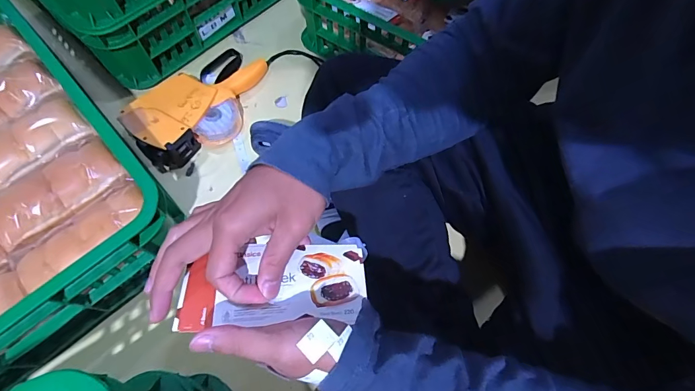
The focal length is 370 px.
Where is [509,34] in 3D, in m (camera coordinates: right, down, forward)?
(0.134, -0.133, 0.305)

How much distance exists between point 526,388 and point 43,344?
539 millimetres

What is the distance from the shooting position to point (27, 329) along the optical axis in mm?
414

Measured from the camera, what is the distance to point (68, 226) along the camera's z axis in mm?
506

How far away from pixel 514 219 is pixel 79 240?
1.779 ft

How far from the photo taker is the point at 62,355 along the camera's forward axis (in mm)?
487

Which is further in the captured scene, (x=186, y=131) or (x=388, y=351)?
(x=186, y=131)

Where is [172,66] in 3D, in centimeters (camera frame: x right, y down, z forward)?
(-33.4, -24.7, 70.6)

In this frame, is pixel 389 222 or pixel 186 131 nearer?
pixel 389 222

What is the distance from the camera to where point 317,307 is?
0.926ft

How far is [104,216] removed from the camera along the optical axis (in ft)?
1.650

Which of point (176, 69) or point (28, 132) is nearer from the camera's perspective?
point (28, 132)

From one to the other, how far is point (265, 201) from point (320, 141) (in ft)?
0.202

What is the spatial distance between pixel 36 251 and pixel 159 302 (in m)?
0.346

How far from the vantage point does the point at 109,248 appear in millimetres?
433

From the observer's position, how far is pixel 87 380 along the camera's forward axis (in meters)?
0.246

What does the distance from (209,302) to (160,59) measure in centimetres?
58.1

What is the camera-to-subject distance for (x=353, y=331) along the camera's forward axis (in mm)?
244

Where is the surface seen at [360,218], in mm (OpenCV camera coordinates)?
(15, 27, 438)

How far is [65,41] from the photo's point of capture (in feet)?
2.392

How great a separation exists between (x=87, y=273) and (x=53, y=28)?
0.594 m

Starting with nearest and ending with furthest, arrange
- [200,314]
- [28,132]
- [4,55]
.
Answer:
[200,314], [28,132], [4,55]

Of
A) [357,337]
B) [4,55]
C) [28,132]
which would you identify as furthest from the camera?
[4,55]
